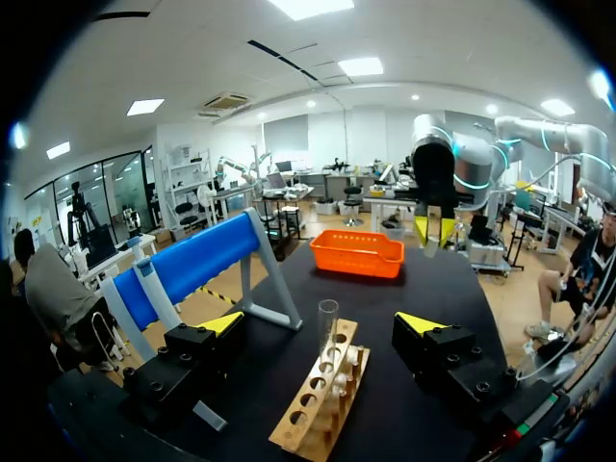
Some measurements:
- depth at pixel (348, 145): 5.0 meters.
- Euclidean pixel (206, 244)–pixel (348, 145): 5.4 meters.
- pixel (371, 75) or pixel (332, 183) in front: Pixel (371, 75).
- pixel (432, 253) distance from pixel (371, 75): 3.7 meters.
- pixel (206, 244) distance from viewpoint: 0.3 meters.
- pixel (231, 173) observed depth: 4.7 meters.
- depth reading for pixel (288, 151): 5.7 meters.
